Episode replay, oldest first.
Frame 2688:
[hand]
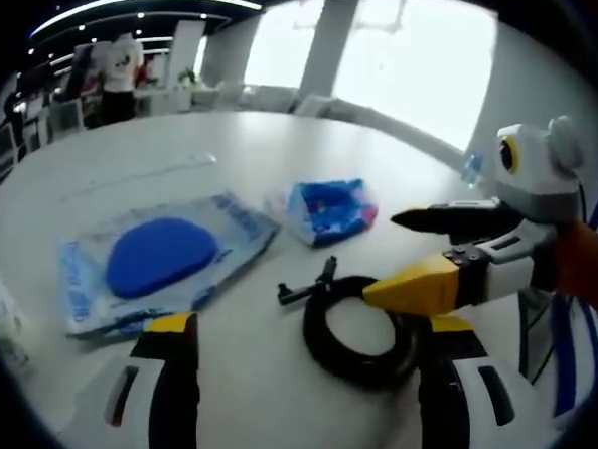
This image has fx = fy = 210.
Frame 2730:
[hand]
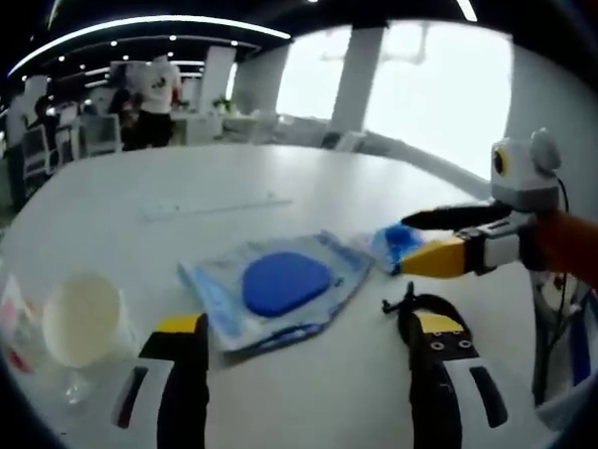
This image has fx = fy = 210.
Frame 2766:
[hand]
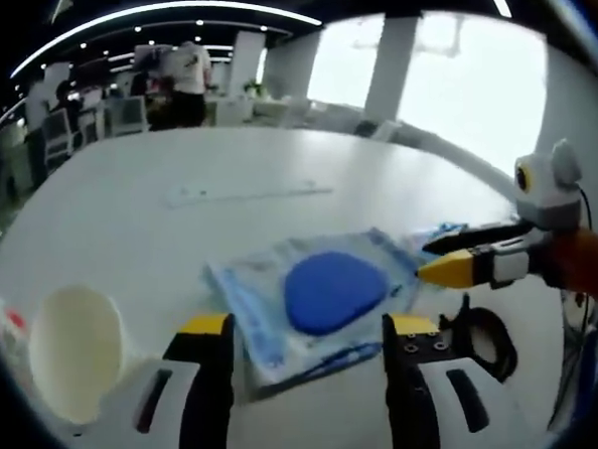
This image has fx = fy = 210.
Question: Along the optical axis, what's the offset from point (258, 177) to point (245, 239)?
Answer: -0.145 meters

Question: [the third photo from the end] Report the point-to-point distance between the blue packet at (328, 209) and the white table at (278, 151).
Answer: 0.259 meters

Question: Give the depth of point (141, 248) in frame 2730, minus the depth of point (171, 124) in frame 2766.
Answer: -1.626 meters

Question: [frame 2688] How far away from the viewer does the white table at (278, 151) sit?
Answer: 0.468 meters

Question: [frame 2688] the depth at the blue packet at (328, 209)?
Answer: 0.273 meters

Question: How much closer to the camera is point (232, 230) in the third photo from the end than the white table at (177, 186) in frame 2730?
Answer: 0.201 meters

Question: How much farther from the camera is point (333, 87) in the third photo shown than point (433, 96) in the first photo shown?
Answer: 1.717 meters

